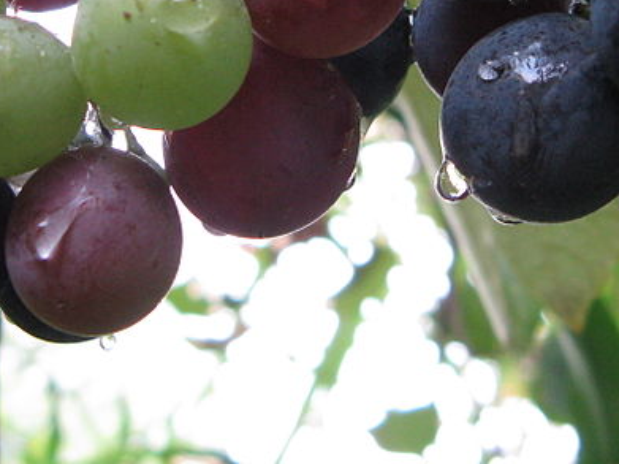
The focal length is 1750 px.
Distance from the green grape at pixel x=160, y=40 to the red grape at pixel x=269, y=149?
0.6 in
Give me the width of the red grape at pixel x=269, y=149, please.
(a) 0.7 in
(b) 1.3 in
a
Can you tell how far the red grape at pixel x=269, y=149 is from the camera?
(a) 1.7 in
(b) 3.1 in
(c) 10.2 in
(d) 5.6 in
d
